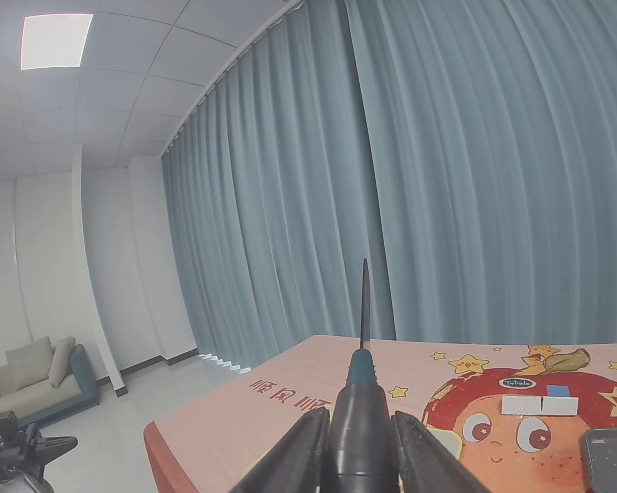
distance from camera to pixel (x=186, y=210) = 2729 mm
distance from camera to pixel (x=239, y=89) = 1919 mm
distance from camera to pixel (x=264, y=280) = 1837 mm
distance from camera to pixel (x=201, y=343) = 2991 mm
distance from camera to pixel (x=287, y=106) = 1521 mm
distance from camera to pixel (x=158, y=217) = 3203 mm
